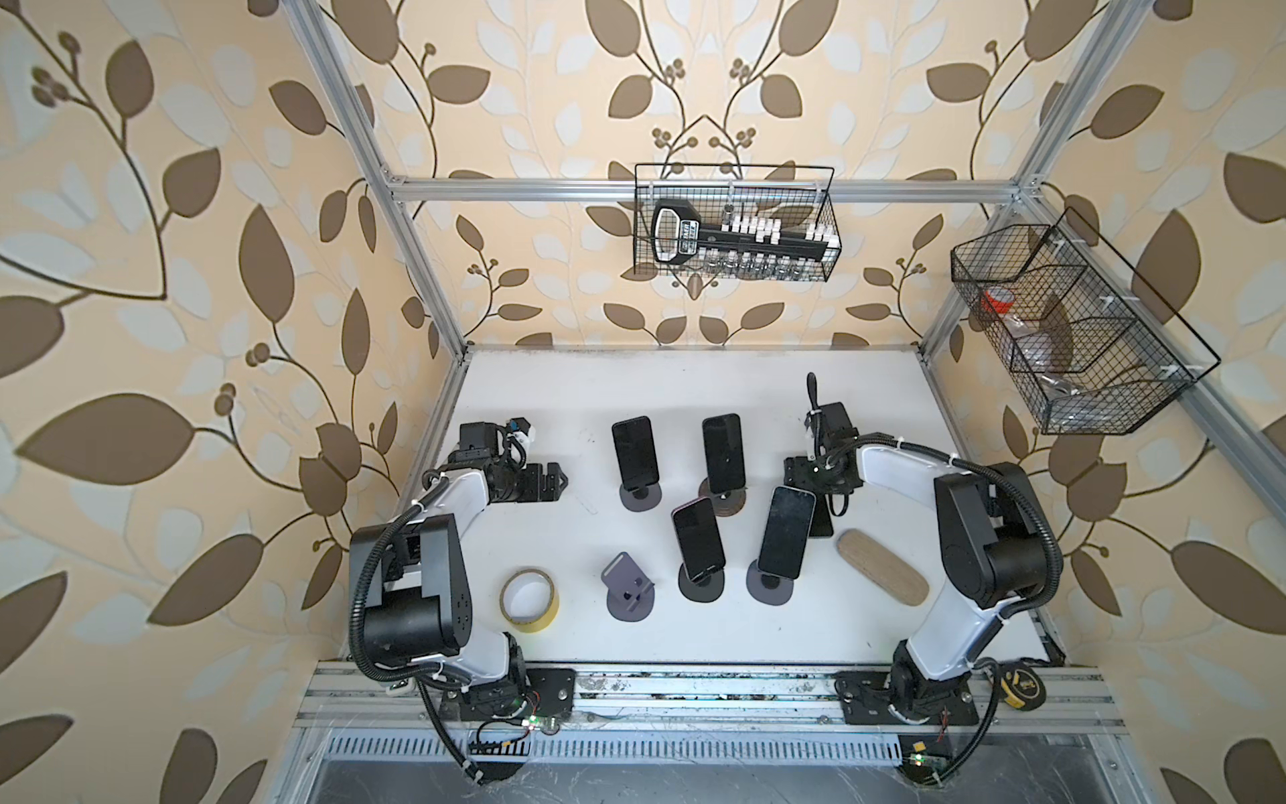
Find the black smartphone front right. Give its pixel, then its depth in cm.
(788, 523), 80.9 cm
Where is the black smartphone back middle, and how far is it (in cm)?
(722, 433), 88.2 cm
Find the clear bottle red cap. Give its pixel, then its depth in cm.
(1032, 341), 71.3 cm
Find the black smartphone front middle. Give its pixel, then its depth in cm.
(698, 533), 76.8 cm
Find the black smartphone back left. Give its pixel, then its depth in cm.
(635, 437), 87.5 cm
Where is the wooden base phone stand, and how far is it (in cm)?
(725, 504), 96.4 cm
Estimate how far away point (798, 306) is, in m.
1.17
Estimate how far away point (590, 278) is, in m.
1.11
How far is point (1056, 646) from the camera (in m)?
0.83
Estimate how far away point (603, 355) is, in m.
1.22
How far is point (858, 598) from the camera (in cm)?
86.1
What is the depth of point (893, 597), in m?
0.84
